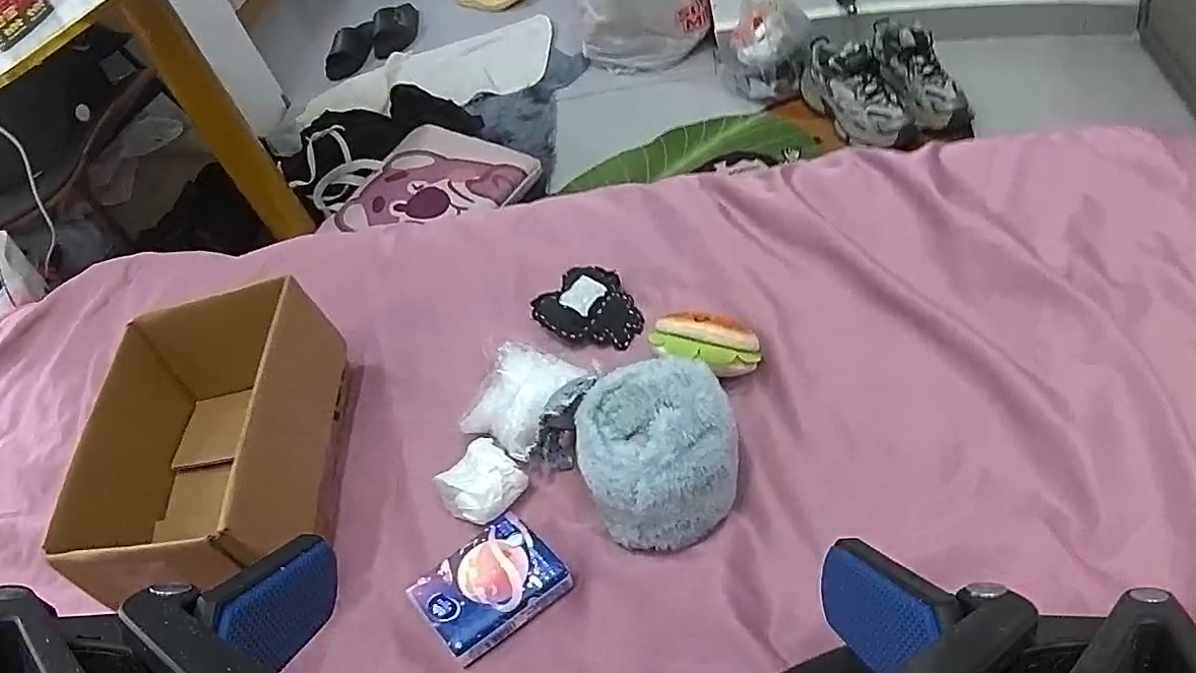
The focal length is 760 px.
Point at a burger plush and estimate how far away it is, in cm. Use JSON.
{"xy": [705, 343], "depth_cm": 39.2}
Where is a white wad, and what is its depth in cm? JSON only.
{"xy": [485, 480], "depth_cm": 38.9}
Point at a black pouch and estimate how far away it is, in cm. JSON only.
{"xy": [588, 310], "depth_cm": 45.4}
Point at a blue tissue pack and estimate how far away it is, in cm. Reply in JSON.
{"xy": [492, 590], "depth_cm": 35.2}
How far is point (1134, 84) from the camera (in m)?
1.035
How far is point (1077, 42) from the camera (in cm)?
113.2
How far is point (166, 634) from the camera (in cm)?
7.4
